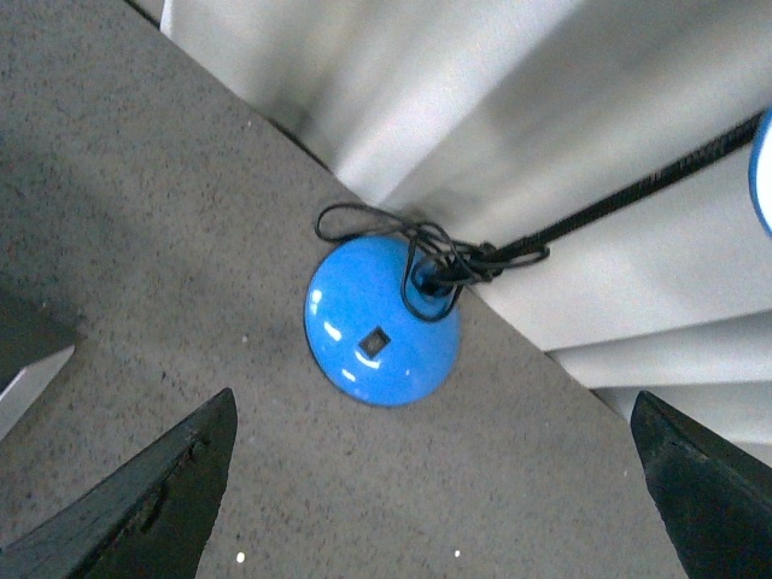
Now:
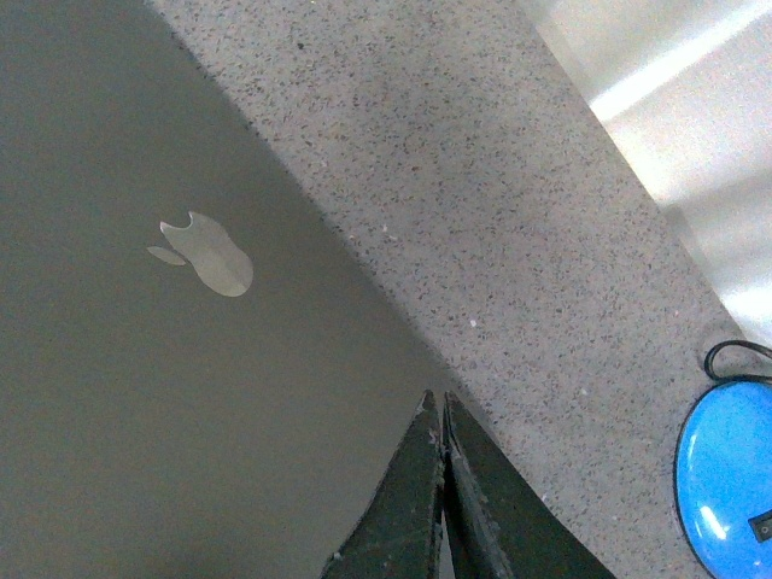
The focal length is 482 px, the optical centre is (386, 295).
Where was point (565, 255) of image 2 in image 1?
[143, 164]
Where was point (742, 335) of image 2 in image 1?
[356, 201]
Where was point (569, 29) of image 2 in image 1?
out of view
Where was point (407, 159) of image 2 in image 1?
out of view
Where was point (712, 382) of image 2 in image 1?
[332, 245]
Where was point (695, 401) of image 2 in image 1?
[318, 264]
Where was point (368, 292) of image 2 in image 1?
out of view
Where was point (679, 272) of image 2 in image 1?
[279, 158]
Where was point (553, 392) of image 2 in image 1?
[152, 286]
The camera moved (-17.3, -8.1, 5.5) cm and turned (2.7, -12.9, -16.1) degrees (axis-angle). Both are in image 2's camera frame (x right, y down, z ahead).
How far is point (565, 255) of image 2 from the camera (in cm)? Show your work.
In image 1: (143, 164)
Lens distortion: small
With the camera's turn undone = (143, 164) rotated by (-2.7, 12.9, 16.1) degrees = (306, 154)
Shift in x = 306 − 565 = -259 px
Pixels from centre = 306 − 386 = -80 px
Depth = (focal length × move right − pixels from centre × move ahead) / shift = (482 × (-17.3) − (-80) × 5.5) / (-259) = (-8338.6 − (-440)) / (-259) = -7898.6 / (-259) = 30.5 cm
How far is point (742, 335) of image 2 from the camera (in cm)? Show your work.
In image 1: (356, 201)
Lens distortion: small
With the camera's turn undone = (356, 201) rotated by (-2.7, 12.9, 16.1) degrees = (488, 233)
Shift in x = 488 − 742 = -254 px
Pixels from centre = 488 − 386 = 102 px
Depth = (focal length × move right − pixels from centre × move ahead) / shift = (482 × (-17.3) − 102 × 5.5) / (-254) = (-8338.6 − 561) / (-254) = -8899.6 / (-254) = 35.0 cm
